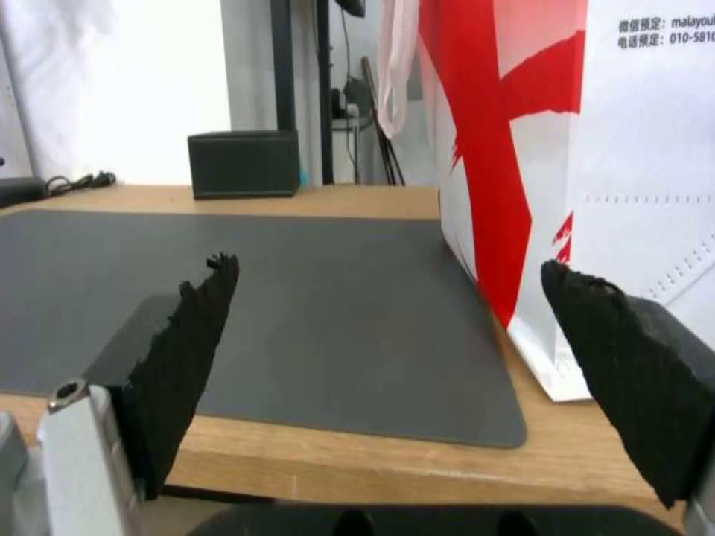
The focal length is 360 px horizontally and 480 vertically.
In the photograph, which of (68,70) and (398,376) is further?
(68,70)

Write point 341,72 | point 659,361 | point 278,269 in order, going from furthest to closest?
point 341,72 > point 278,269 > point 659,361

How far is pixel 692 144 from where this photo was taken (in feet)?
0.622

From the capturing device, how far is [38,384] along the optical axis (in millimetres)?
263

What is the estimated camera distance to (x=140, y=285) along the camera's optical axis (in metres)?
0.397

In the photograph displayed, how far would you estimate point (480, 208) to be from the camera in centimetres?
26.3

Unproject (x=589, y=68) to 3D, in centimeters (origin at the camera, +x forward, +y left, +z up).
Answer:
(17.9, -11.3, 7.4)

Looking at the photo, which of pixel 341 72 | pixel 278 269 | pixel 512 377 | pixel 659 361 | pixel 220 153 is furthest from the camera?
pixel 341 72

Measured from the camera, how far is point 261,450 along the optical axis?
0.207 meters

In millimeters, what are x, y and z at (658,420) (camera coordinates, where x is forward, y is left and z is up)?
(83, -68, -27)

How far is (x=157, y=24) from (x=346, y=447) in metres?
0.894

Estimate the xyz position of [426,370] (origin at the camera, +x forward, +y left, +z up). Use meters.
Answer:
(0.258, -0.046, -0.055)

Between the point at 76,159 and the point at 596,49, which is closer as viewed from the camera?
the point at 596,49

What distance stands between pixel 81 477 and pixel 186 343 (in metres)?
0.038

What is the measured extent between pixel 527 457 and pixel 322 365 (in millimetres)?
140

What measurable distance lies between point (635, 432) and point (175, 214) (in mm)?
683

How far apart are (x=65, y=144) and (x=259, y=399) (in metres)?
0.995

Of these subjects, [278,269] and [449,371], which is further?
[278,269]

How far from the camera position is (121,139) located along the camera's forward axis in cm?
88.4

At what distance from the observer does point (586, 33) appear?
0.176 metres

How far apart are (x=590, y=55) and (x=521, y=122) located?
1.60 inches

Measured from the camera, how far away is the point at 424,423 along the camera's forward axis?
0.714 feet

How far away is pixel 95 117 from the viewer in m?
0.877
